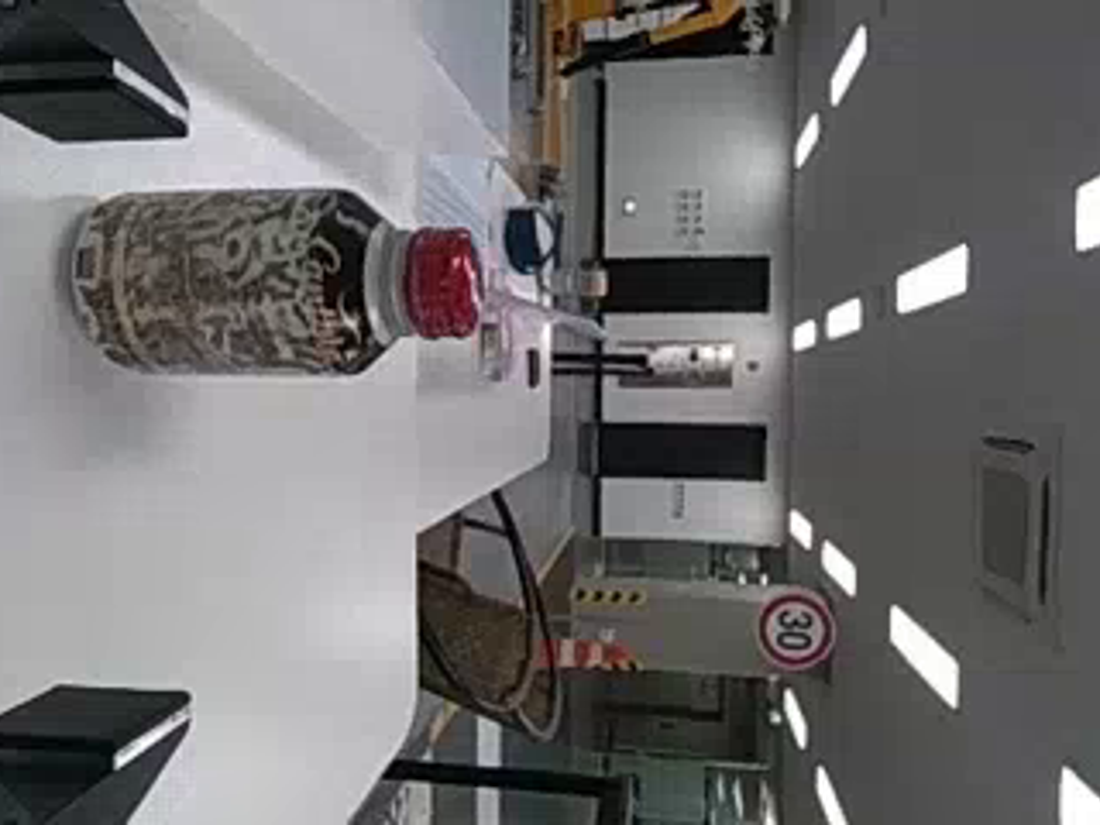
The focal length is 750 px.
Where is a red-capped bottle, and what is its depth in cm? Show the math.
Pixel: (232, 283)
Opposite edges: (73, 281), (479, 281)
Apparent span = 479 - 73 = 406 px
Actual span ~ 13.3 cm
Depth = focal length * actual span / apparent span = 750 * 13.3 / 406 = 24.6 cm
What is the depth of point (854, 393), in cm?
636.5
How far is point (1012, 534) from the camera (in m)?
3.58
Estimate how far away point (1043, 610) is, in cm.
327.5
